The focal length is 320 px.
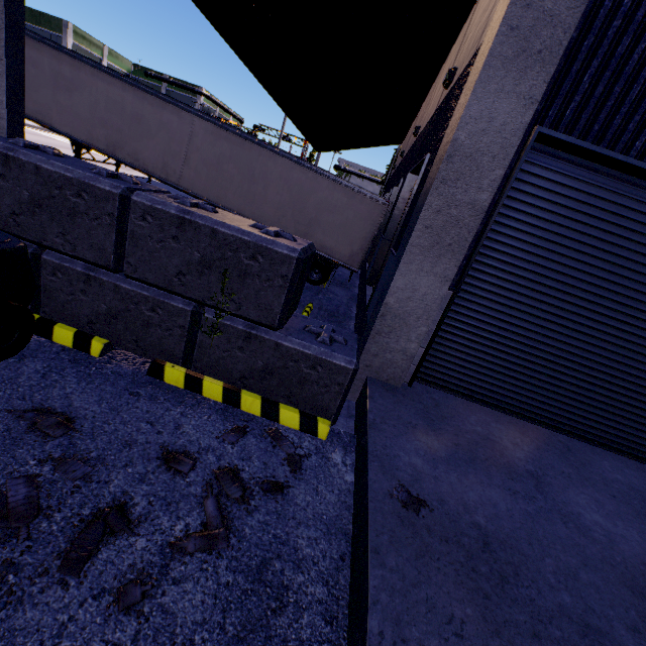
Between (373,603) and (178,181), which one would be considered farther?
(178,181)

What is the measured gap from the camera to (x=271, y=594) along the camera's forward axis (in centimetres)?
215

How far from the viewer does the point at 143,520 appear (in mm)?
2312

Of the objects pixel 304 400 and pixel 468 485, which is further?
pixel 304 400

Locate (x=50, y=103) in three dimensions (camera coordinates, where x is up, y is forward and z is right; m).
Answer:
(8.10, 11.92, -10.04)

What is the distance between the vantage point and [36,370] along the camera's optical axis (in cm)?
325

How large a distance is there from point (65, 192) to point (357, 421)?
425 cm

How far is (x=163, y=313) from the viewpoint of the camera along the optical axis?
3812 millimetres

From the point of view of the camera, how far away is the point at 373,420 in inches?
145

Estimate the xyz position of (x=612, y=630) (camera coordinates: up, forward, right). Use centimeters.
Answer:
(-217, 228, 204)

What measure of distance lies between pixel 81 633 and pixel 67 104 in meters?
16.2

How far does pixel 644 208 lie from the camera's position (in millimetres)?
3879

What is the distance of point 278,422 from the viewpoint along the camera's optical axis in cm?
369

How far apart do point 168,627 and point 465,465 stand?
9.56ft

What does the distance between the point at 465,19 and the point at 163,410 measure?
11871 millimetres

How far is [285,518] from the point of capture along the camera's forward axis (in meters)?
2.67

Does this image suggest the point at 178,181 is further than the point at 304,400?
Yes

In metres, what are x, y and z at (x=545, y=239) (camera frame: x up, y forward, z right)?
(1.06, 4.12, 2.84)

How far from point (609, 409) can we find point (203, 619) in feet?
18.6

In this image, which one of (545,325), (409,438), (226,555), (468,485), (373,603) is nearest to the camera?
(373,603)

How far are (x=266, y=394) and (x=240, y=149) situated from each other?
1067 cm

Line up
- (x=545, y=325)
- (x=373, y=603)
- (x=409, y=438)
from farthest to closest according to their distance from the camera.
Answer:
(x=545, y=325) > (x=409, y=438) > (x=373, y=603)

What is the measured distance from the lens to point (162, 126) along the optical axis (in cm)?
1170
